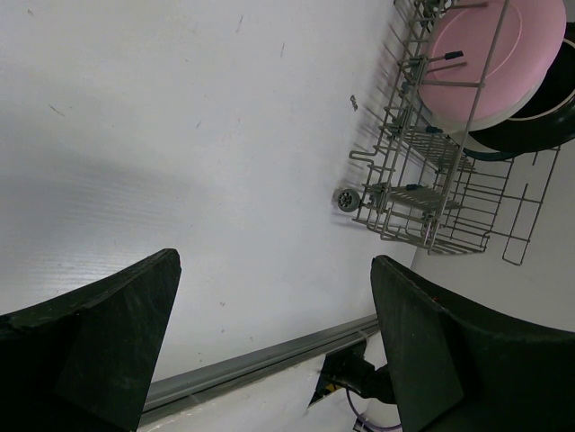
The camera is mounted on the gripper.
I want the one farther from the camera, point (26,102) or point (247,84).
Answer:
Point (247,84)
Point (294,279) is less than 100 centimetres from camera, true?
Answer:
Yes
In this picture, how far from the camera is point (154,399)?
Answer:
About 38.3 centimetres
